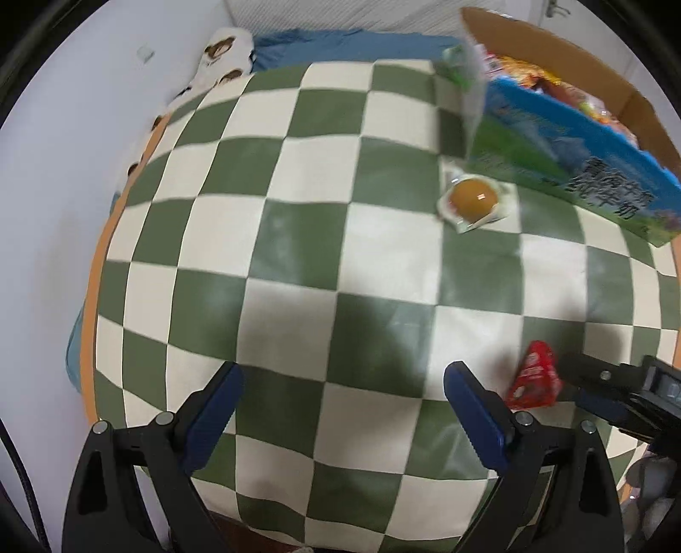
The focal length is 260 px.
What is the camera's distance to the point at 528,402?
130 mm

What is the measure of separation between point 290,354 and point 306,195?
4.66 inches

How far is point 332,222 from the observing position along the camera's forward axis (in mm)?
183

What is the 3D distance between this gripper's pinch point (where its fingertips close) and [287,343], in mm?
57

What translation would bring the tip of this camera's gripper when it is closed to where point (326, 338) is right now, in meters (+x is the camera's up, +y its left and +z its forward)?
(0.001, 0.010, 0.039)

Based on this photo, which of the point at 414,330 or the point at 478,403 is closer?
the point at 478,403

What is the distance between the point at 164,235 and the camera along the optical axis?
0.650 feet

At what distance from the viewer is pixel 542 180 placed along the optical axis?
154 millimetres

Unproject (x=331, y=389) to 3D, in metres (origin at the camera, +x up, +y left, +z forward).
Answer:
(-0.068, 0.006, 0.165)

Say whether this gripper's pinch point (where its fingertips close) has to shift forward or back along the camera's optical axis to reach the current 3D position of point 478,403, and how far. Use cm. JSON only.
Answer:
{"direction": "back", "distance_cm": 5.8}

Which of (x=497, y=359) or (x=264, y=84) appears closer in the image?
(x=497, y=359)

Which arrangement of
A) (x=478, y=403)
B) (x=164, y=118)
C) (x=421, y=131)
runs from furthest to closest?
(x=164, y=118) > (x=421, y=131) > (x=478, y=403)

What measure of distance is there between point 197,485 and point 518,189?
1.301 feet

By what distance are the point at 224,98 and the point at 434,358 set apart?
1.125ft

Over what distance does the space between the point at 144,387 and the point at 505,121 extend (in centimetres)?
37.5

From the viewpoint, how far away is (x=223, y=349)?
0.585 feet

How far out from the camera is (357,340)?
0.166 metres

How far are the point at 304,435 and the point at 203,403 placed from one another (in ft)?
0.374

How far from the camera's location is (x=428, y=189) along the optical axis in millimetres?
178

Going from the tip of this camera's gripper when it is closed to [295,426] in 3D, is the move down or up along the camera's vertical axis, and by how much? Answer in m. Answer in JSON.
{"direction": "down", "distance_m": 0.065}

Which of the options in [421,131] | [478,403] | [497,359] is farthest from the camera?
[421,131]

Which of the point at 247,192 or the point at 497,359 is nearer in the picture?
the point at 497,359

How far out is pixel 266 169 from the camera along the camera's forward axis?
0.197 m

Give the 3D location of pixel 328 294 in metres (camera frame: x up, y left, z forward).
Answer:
(-0.004, 0.009, 0.174)

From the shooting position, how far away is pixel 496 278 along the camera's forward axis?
158 millimetres

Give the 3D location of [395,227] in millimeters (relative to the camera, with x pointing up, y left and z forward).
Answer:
(43, -38, 176)

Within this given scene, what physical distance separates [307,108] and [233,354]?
0.751 ft
